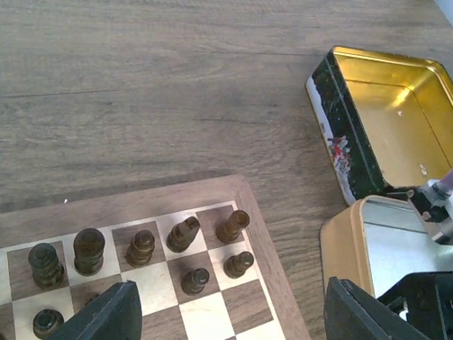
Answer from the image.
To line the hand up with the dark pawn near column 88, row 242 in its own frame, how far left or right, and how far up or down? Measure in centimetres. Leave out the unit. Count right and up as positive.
[-7.3, -3.5]
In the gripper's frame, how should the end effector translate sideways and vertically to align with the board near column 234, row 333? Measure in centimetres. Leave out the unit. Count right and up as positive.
[0.1, -12.2]
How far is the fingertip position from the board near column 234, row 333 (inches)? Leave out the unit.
6.1
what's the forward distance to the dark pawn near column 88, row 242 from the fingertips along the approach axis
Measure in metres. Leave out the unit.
0.076
